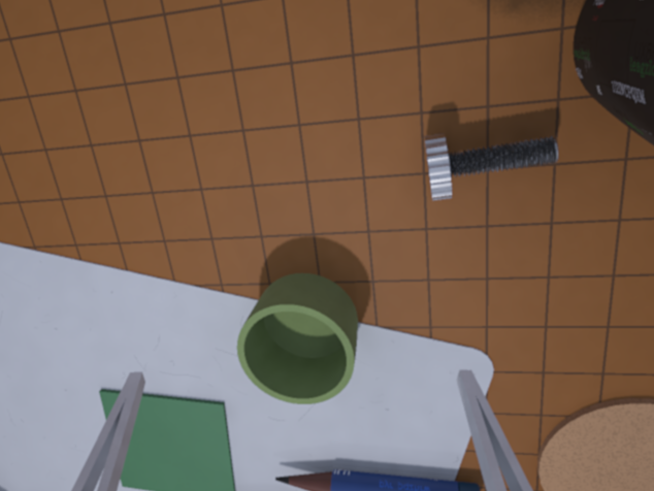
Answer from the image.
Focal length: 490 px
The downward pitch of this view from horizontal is 64 deg.
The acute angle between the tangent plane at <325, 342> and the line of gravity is 90 deg.
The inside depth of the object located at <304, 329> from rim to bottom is 0.032 m.
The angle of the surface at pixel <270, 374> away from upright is 1 deg.
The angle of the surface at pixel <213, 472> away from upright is 90 deg.
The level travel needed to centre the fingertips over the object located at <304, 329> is 0.078 m.
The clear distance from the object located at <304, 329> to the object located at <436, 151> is 0.070 m.
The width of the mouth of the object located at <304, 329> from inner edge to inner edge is 0.052 m.
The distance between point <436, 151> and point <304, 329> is 0.126 m.
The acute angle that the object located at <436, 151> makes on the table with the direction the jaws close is 12 deg.
